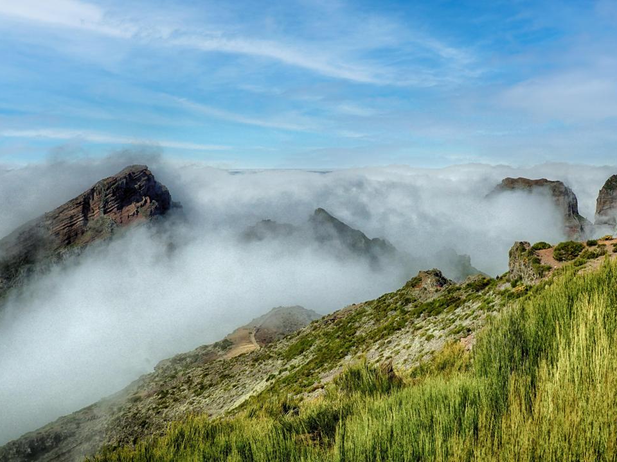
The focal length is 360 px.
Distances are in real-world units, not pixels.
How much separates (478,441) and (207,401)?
57.8 meters

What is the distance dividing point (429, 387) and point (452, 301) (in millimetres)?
32359

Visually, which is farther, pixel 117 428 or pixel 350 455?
pixel 117 428

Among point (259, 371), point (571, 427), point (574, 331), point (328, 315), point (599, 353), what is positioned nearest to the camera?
point (571, 427)

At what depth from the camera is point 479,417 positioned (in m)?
4.39

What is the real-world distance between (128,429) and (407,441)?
7155 cm

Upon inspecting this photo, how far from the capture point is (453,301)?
116 ft

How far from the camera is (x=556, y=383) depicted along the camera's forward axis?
4127mm

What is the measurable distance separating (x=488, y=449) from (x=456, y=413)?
4.48 ft

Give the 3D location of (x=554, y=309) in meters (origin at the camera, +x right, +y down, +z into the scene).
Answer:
(4.81, 1.55, 7.11)

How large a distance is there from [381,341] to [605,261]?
30.6 metres

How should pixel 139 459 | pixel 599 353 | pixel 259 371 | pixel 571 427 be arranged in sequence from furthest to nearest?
1. pixel 259 371
2. pixel 139 459
3. pixel 599 353
4. pixel 571 427

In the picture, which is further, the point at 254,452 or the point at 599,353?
the point at 254,452

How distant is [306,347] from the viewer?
55.6 metres

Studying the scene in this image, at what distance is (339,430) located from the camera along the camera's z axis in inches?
200

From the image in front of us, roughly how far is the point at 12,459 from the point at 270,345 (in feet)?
209

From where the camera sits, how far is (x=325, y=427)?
22.4 ft

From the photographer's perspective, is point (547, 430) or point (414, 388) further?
point (414, 388)

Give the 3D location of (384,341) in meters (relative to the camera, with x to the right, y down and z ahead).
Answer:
(7.61, 11.16, 36.39)

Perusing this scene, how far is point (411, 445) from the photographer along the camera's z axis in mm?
4258

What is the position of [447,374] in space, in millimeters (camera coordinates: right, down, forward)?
(3113, 3242, 8136)

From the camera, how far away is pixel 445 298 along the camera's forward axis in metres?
38.1

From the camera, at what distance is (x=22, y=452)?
259 ft
